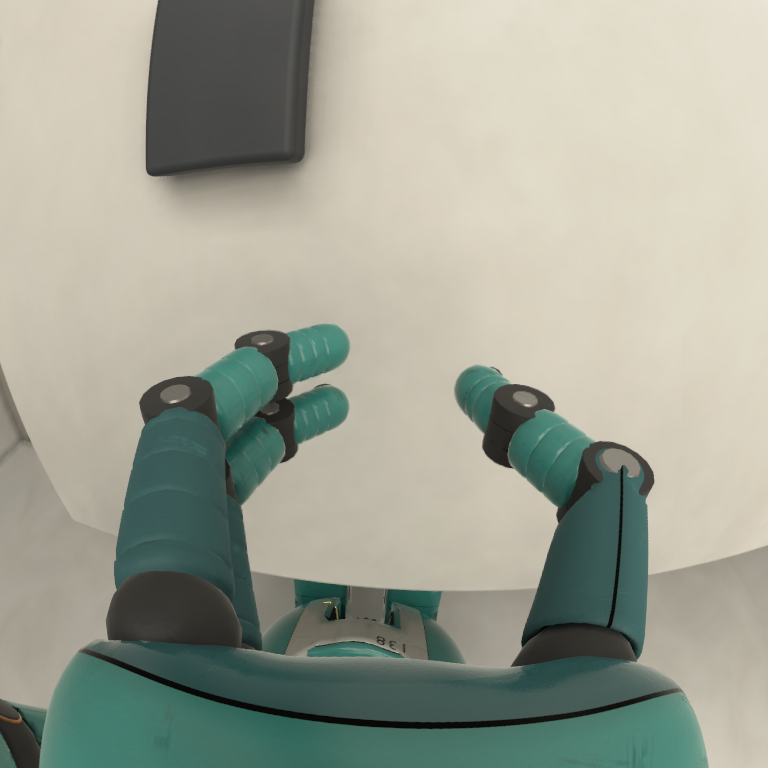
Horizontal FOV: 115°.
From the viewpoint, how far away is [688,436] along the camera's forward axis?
0.280m

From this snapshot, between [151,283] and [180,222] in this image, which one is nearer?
[180,222]

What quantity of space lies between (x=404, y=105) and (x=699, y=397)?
33.1cm

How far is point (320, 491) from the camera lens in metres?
0.326

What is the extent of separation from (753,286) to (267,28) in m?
0.397

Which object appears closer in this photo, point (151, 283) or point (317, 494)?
point (151, 283)

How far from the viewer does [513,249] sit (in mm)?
219

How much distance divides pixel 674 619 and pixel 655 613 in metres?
0.082

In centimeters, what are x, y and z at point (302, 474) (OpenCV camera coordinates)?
(-7.0, 7.8, 31.8)

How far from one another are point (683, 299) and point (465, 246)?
0.582 ft

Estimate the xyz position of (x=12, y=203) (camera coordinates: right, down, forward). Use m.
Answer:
(-0.341, -0.166, 0.201)

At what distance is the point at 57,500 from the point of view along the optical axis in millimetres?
1112

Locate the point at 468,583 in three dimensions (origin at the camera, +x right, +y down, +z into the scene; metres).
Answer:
(0.097, 0.229, 0.389)

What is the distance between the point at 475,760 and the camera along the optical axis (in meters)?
0.019

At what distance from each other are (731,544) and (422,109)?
2.211ft

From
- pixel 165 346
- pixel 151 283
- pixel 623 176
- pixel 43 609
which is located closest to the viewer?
pixel 623 176

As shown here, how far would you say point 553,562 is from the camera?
0.061 metres

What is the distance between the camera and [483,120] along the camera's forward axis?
0.182m

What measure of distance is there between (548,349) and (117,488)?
18.16 inches

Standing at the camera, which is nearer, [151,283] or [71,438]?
[151,283]

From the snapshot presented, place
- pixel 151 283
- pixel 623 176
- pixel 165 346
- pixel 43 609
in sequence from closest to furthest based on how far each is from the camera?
pixel 623 176, pixel 151 283, pixel 165 346, pixel 43 609

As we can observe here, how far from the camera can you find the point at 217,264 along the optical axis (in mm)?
233

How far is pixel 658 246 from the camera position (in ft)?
0.676
